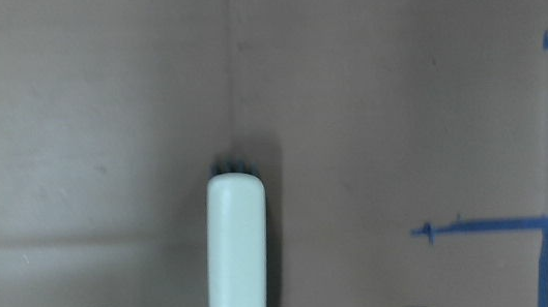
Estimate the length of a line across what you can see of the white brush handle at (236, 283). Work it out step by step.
Physical span ≈ 4.0 cm
Edge pixels: (209, 283), (265, 283)
Span in the image = 265 − 209 = 56 px
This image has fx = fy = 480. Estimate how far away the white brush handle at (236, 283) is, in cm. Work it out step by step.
Distance = focal length × physical span ÷ span in the image = 480 × 4.0 ÷ 56 = 34.3 cm
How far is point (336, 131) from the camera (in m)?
0.40
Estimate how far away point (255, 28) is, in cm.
39.0
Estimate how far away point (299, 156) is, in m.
0.40
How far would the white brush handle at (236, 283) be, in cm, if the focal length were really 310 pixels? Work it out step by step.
Distance = focal length × physical span ÷ span in the image = 310 × 4.0 ÷ 56 = 22.1 cm
